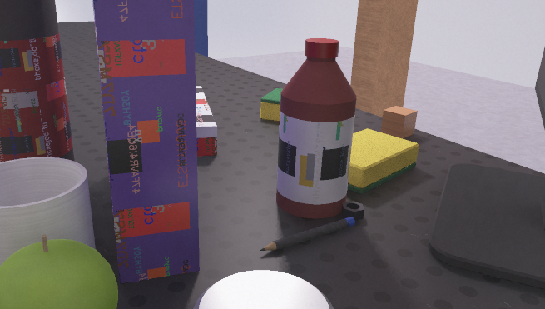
camera depth of pixel x=300, y=93 ... 43.0 cm
the nut at x=353, y=210 camera distance ... 46.0 cm
depth margin the sponge at x=379, y=159 over the mug at x=6, y=223 ... 22.6 cm
Euclidean the nut at x=353, y=210–the block at x=398, y=122 ... 26.0 cm
est. distance the mug at x=6, y=223 to the sponge at x=379, y=159 ... 36.2 cm
the block at x=398, y=122 distance from viewpoint ... 68.0 cm
more remote of pixel x=12, y=240 and pixel x=316, y=77 ... Pixel x=316, y=77
